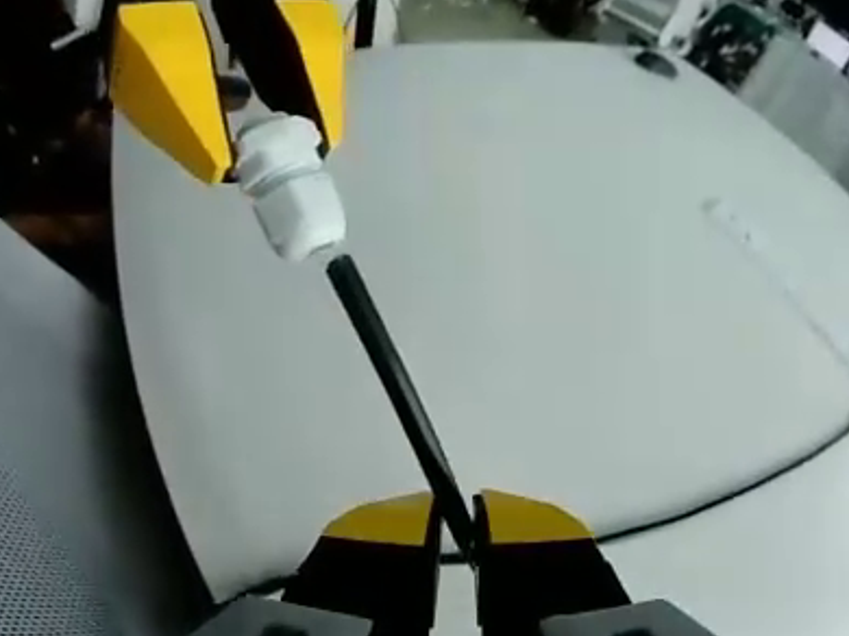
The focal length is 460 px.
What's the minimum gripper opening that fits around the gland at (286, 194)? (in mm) My estimate is 18 mm.
